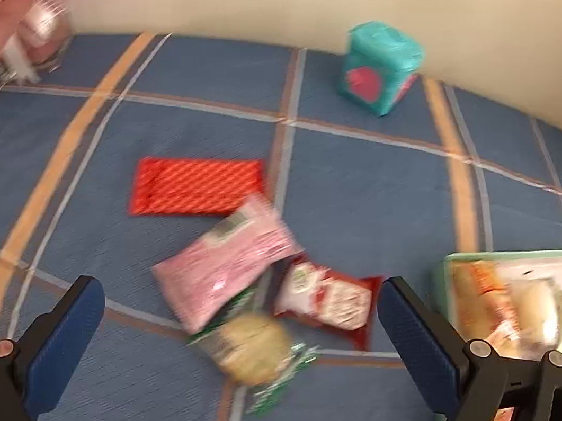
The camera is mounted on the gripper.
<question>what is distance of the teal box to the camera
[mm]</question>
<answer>approx. 311 mm</answer>
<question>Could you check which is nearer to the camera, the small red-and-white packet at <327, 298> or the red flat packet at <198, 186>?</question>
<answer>the small red-and-white packet</answer>
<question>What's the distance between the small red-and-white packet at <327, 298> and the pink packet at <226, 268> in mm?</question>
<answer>approx. 77 mm</answer>
